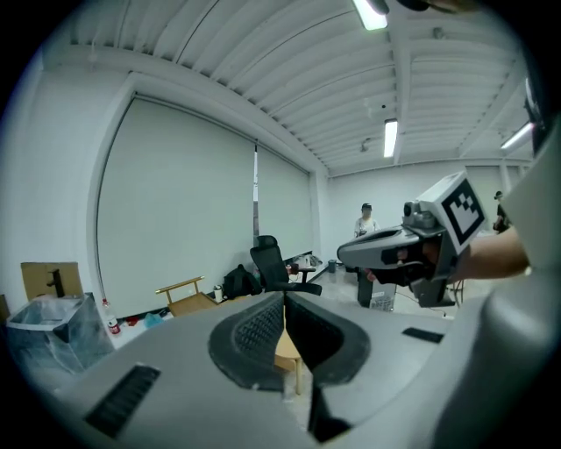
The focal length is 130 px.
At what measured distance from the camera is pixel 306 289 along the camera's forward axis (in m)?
1.45

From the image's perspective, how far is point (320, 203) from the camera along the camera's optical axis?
3322 millimetres

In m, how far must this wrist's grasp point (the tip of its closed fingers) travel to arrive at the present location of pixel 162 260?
1.41

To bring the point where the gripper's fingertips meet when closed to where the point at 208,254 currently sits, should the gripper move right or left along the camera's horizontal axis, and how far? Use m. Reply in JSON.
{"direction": "left", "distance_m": 0.823}

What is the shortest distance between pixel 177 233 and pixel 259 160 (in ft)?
5.23

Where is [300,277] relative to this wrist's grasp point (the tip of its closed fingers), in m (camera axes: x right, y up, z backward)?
(0.310, -0.903, -2.145)

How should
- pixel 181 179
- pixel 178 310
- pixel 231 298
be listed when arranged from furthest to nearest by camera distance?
1. pixel 231 298
2. pixel 181 179
3. pixel 178 310

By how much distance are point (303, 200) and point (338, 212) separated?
144.6 cm

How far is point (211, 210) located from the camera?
1.39 metres

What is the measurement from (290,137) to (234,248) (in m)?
2.27

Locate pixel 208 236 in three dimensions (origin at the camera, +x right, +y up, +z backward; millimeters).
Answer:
(-818, -134, -1341)

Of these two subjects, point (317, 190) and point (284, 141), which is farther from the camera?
point (317, 190)

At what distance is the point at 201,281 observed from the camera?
121.7cm

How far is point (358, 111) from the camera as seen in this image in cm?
157.9

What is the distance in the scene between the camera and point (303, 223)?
2.98 meters

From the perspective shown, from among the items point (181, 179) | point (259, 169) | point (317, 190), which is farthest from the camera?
point (317, 190)

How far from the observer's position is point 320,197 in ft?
10.99

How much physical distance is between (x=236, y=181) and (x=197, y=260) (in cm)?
109.2

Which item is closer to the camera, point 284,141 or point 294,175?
point 284,141

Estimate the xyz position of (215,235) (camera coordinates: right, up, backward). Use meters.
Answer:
(-0.769, -0.129, -1.413)

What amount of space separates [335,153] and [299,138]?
3.764ft

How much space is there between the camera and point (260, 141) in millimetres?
2036

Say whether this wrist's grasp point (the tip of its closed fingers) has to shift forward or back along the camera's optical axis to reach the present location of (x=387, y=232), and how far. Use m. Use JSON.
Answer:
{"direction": "forward", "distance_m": 0.057}

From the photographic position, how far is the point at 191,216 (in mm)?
1207

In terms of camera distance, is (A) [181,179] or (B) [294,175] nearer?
(A) [181,179]

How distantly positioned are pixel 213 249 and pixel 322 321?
5.112 ft

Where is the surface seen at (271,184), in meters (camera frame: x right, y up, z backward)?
(-0.191, 0.683, -2.210)
